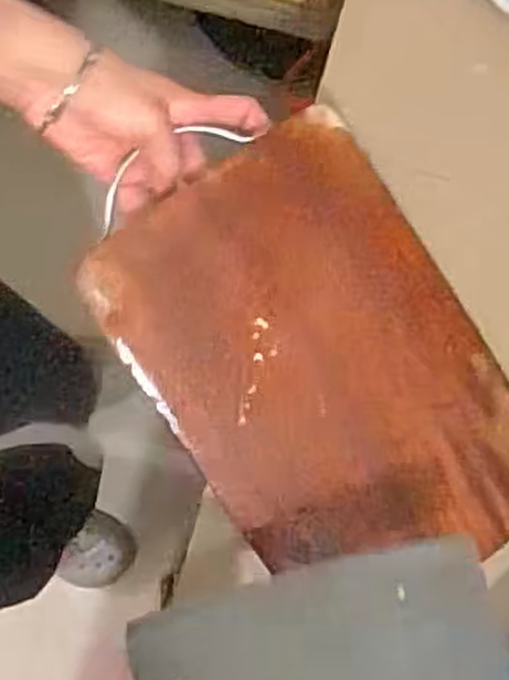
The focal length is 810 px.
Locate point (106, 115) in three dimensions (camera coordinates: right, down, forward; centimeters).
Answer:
(-8.1, -12.3, 42.7)

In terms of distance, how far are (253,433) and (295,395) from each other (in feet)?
0.106

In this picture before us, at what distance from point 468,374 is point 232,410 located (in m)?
0.141

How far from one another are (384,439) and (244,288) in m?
0.120

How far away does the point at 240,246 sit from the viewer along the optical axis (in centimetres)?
45.5

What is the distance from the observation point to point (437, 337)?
48.3 cm

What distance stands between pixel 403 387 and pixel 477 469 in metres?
0.066

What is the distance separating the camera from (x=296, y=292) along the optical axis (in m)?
0.464

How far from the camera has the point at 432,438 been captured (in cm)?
48.7

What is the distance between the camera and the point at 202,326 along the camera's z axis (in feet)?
1.493

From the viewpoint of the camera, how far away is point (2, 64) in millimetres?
410

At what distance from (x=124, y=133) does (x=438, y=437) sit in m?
0.250

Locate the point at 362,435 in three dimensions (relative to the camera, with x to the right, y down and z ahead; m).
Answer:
(0.061, 0.051, 0.480)

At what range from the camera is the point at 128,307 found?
44.4cm

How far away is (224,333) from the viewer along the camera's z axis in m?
0.458

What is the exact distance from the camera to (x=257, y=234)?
17.99 inches

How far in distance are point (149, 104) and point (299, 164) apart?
0.091 m

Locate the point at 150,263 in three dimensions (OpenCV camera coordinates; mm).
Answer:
(-58, -44, 444)
